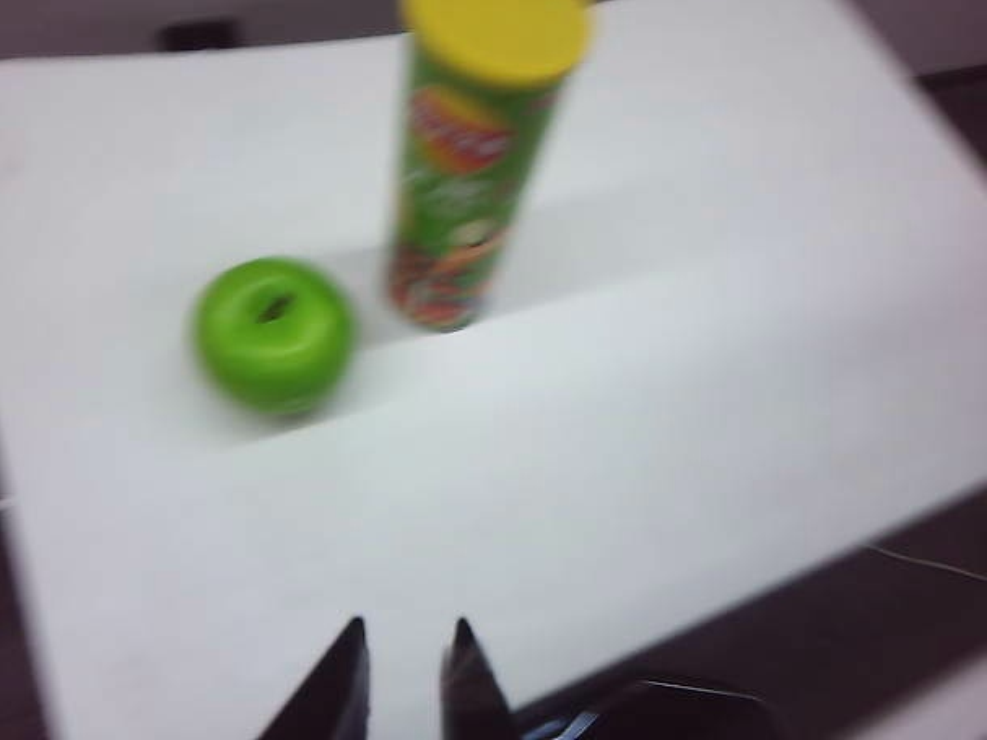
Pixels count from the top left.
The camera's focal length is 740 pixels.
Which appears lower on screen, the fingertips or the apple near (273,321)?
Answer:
The fingertips are lower in the image.
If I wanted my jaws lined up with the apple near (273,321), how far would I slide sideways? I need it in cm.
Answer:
Probably 9.2cm left.
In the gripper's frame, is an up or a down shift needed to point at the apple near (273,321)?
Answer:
Move the gripper down.
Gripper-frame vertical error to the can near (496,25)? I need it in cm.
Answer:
You'd move 5.3cm up.
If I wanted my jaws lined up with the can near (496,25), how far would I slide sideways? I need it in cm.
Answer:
Probably 1.3cm right.
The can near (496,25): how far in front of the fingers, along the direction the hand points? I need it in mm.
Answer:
About 224mm.
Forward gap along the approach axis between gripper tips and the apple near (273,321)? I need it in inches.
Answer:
Approx. 9.9in.
